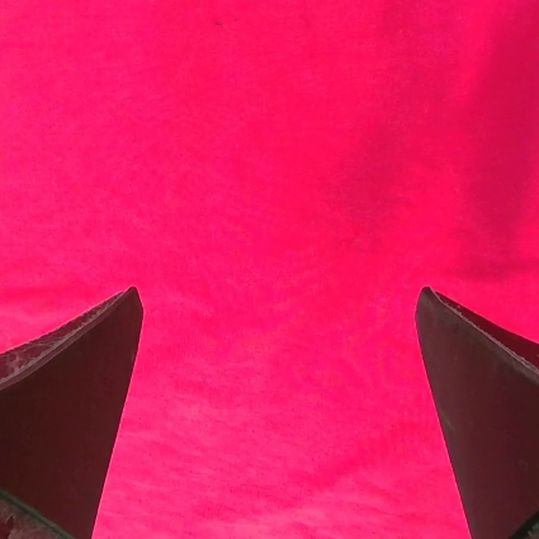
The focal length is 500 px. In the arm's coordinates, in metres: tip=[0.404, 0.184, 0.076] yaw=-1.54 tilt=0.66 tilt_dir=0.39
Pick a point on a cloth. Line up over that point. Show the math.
Cloth: at (280, 132)
Spot straight below the gripper: (316, 250)
Error right in the picture ≈ -0.015 m
Error up in the picture ≈ 0.047 m
Picture right, in the arm's axes = (cos(yaw), sin(yaw)) = (cos(-1.54), sin(-1.54)) = (0.031, -1.000)
Picture up, in the arm's axes = (-sin(yaw), cos(yaw)) = (1.000, 0.031)
Move = error right * picture right + error up * picture up = -0.015 * (0.031, -1.000) + 0.047 * (1.000, 0.031) = (0.047, 0.016) m
New position = tip + move = (0.404, 0.184) + (0.047, 0.016) = (0.451, 0.200) m
Distance to move = sqrt(0.047^2 + 0.016^2) = 0.050 m
Already lined up (within 0.02 m)? 0.050 >= 0.02, so no
